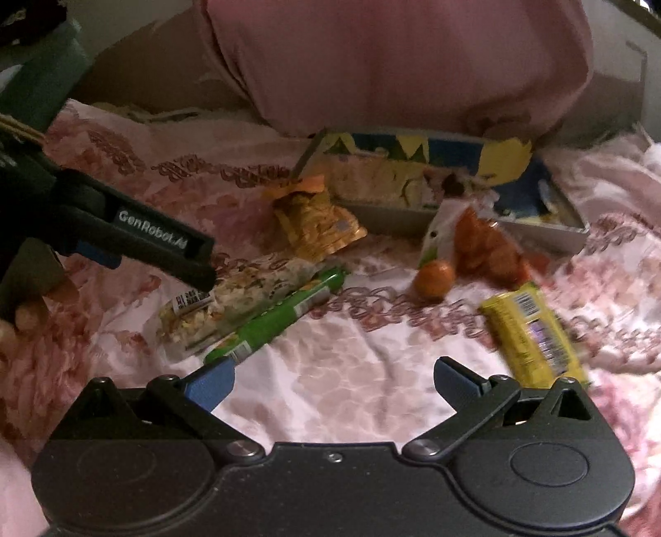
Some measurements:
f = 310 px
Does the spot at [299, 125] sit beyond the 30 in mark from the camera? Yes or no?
No
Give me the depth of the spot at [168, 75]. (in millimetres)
684 mm
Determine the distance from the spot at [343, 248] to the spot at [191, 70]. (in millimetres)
815 mm
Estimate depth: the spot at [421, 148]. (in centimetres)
46.4 cm
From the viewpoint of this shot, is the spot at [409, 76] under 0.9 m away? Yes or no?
Yes
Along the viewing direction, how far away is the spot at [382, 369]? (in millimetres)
210 mm
